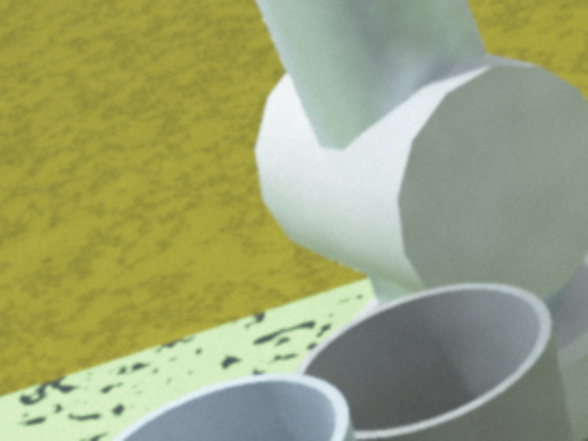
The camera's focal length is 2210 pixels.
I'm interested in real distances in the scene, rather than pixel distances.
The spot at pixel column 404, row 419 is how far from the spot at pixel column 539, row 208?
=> Straight line: 9.0cm.
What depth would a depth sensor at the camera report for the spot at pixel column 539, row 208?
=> It's 69.9cm away.
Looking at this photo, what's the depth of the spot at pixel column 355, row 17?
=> Approximately 67.3cm.
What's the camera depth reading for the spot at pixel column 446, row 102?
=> That's 67.3cm.
